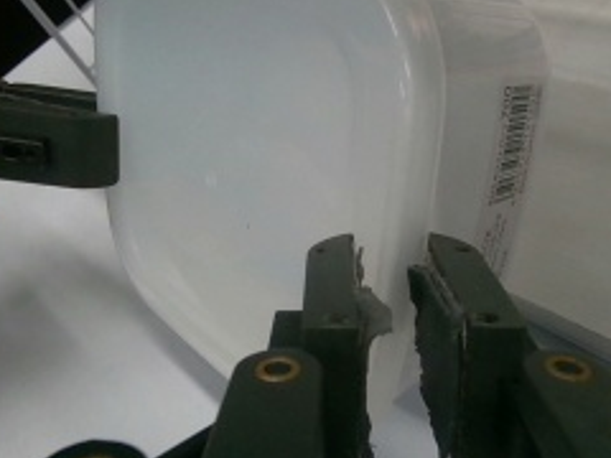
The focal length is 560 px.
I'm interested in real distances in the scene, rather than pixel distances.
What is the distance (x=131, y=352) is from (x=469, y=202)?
166mm

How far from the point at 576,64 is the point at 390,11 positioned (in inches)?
6.13

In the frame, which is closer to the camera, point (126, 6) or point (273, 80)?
point (273, 80)

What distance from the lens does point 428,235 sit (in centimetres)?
10.1

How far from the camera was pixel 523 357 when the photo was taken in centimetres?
7.1

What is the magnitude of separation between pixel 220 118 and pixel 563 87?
13.5cm

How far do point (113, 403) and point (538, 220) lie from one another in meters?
0.175

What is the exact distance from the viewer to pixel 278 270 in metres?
0.155

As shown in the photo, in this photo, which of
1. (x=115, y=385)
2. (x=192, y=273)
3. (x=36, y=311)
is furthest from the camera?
(x=36, y=311)

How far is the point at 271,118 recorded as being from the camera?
0.139 m

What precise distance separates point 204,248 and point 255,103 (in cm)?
5.7

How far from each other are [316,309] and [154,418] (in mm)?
157

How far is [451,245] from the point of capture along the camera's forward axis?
0.317 feet

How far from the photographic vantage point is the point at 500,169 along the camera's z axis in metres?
0.130

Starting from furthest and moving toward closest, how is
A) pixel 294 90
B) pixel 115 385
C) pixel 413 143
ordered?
pixel 115 385 → pixel 294 90 → pixel 413 143

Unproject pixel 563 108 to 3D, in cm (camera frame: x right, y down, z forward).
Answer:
(9.7, -4.5, 20.3)

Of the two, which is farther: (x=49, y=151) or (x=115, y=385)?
(x=115, y=385)

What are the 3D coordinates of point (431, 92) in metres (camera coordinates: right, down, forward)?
(0.021, -0.023, 0.093)

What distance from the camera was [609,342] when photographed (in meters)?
0.150

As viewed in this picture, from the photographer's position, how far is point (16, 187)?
34.4cm

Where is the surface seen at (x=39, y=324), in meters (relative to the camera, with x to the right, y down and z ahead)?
(-0.124, 0.045, 0.265)

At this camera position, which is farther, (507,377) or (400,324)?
(400,324)

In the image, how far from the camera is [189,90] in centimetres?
16.9
